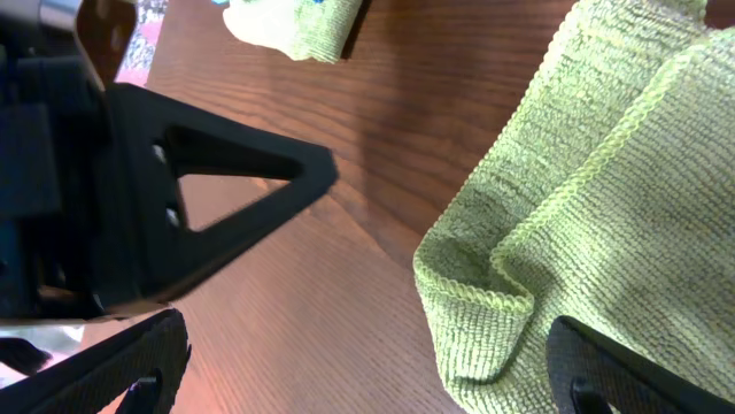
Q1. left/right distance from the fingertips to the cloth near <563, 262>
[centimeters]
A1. 6.4 centimeters to the right

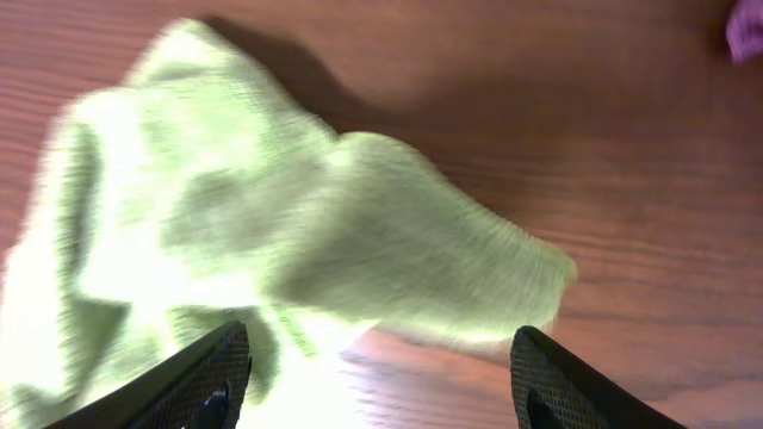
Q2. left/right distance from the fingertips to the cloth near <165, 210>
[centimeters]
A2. 10.7 centimeters to the left

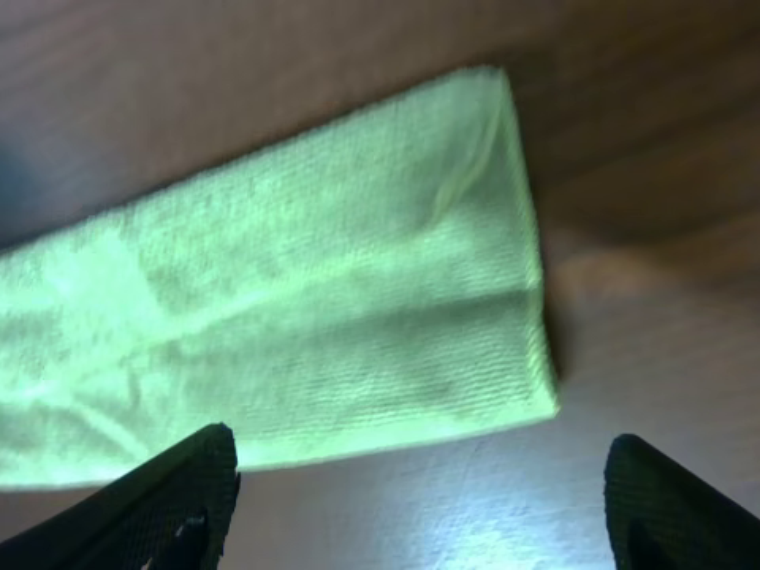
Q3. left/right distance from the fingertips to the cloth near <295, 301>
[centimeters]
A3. 4.9 centimeters to the left

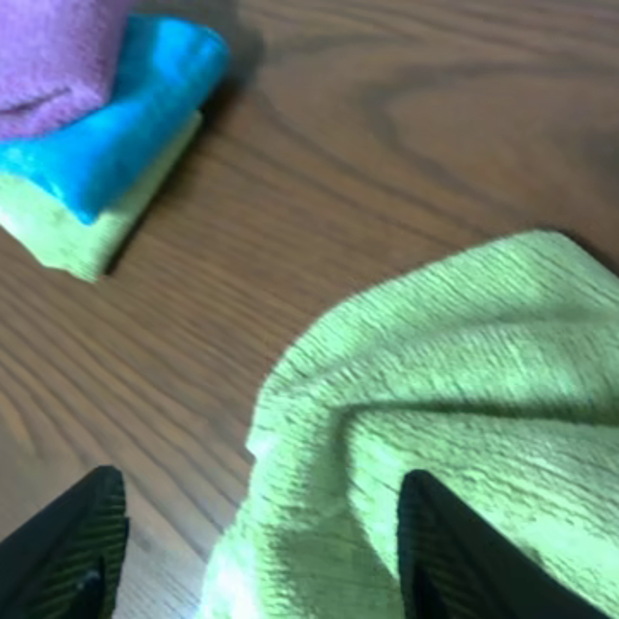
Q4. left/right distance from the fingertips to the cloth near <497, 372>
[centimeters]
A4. 8.1 centimeters to the right

